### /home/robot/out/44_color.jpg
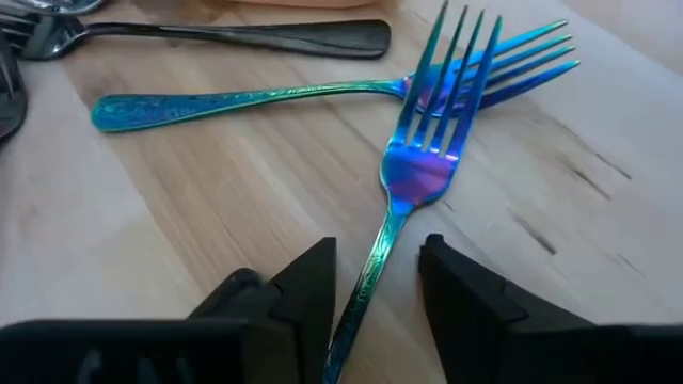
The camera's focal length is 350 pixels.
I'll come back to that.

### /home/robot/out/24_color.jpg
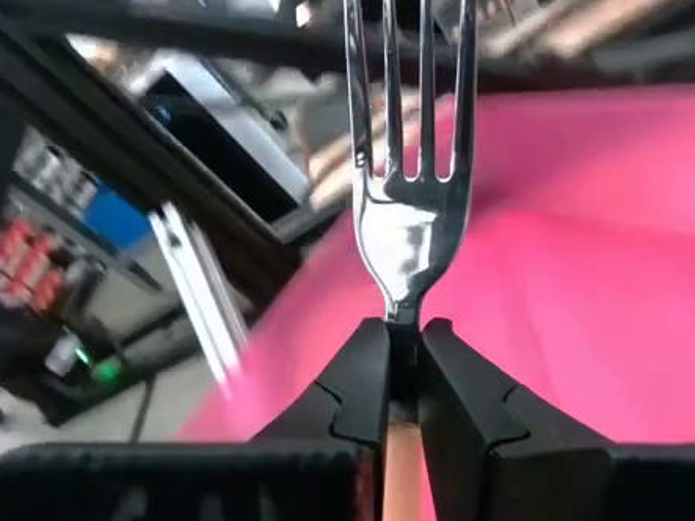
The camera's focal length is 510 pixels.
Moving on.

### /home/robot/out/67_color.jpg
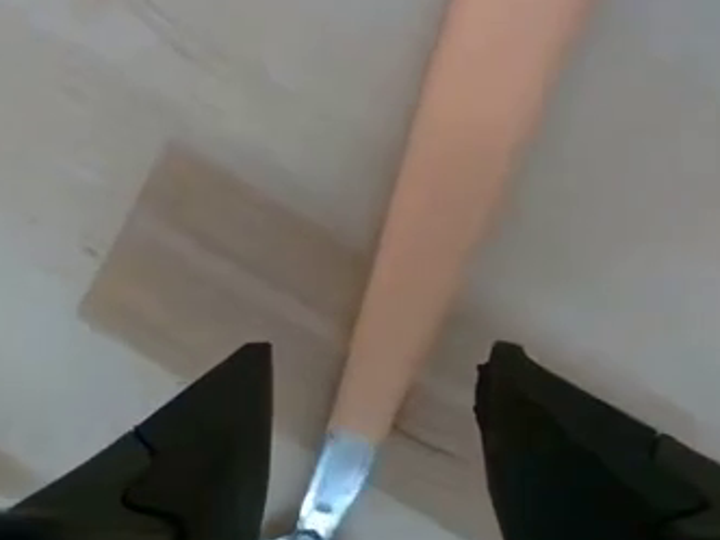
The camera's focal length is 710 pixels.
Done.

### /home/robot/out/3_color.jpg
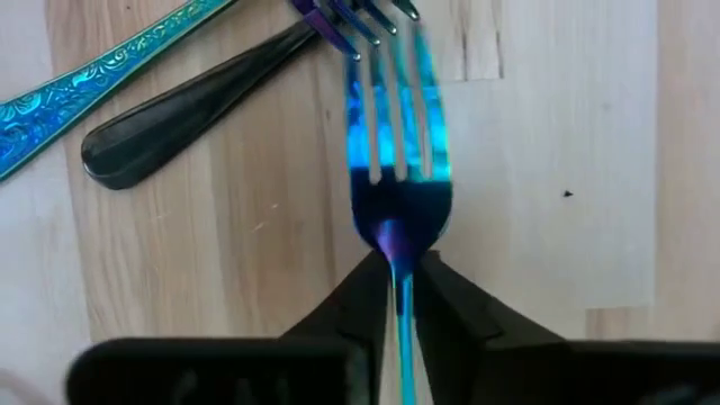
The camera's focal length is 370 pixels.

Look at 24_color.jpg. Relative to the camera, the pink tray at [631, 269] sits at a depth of nine inches.
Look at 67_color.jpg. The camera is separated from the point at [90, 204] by five inches.
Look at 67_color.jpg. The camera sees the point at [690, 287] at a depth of five inches.
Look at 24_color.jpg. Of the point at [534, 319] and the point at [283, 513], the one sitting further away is the point at [534, 319].
